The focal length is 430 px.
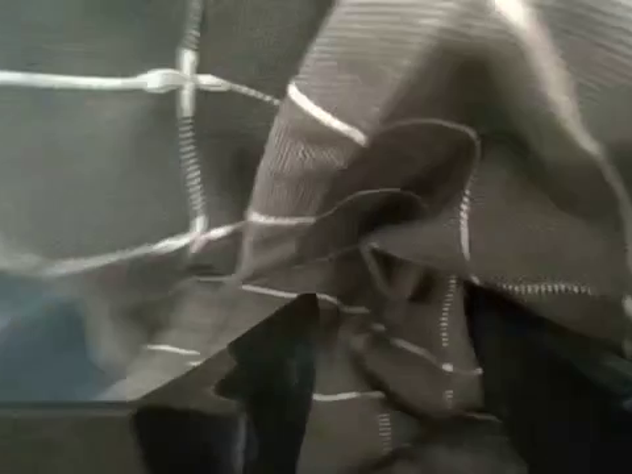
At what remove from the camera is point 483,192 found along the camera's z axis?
78mm

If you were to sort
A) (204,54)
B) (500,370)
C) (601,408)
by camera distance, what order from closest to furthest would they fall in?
1. (601,408)
2. (500,370)
3. (204,54)

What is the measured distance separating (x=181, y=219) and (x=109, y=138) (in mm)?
30

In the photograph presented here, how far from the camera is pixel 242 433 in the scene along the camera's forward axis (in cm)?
5.9

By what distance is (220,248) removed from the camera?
0.425 ft

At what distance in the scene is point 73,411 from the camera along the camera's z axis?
0.121ft

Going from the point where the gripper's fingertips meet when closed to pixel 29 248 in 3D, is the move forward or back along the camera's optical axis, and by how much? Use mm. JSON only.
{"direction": "forward", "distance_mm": 26}

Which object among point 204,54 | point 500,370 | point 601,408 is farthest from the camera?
point 204,54

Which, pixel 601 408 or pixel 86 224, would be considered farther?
pixel 86 224

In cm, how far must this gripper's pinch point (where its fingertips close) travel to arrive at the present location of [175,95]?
8.8

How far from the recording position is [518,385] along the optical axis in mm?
83

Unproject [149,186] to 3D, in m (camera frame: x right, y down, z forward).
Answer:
(-0.048, -0.015, 0.131)

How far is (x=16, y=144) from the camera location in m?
0.131

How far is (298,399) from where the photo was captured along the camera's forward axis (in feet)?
0.283

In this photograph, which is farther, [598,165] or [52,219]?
[52,219]

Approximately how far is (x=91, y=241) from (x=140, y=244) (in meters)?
0.014

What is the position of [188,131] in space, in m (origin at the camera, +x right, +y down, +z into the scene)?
(-0.036, -0.031, 0.127)

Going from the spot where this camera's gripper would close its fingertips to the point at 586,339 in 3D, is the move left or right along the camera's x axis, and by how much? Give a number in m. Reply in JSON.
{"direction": "right", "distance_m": 0.025}

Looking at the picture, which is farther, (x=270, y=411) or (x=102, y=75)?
(x=102, y=75)

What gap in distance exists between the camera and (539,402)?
7.5cm

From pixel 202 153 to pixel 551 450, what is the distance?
11.3 centimetres

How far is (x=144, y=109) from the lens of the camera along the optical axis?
0.128 meters

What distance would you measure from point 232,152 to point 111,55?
0.143 ft

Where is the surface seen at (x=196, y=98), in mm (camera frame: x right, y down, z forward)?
(-33, -39, 125)

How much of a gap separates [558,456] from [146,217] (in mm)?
119

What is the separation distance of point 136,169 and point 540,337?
0.379 ft

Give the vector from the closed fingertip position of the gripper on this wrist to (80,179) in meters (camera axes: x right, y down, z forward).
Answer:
(-0.091, -0.035, 0.024)
